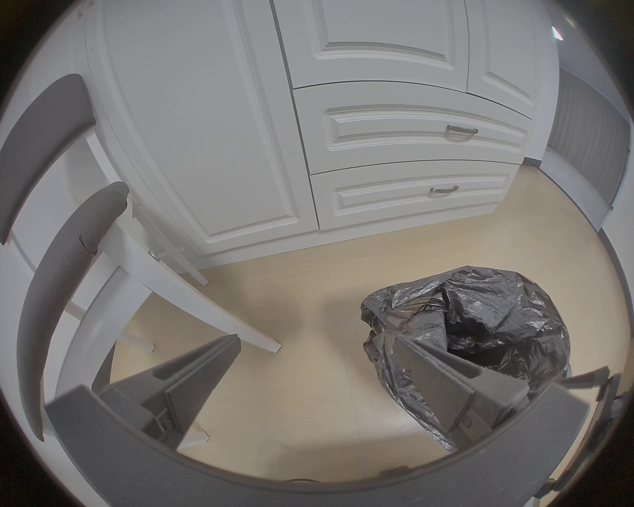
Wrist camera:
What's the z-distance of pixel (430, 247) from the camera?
The picture puts pixel (430, 247) at a depth of 507 mm.

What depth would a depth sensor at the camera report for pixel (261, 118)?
The camera sees pixel (261, 118) at a depth of 261 mm.

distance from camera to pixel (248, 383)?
Looking through the camera, pixel (248, 383) is about 344 mm away.

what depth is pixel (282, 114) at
The distance from the camera to pixel (282, 114) is 262 mm.

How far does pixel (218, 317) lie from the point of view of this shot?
From the viewpoint of this photo, pixel (218, 317) is 204 mm away.

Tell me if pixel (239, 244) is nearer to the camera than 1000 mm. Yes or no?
Yes.

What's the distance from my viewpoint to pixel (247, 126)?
From the lens, pixel (247, 126) is about 268 mm away.

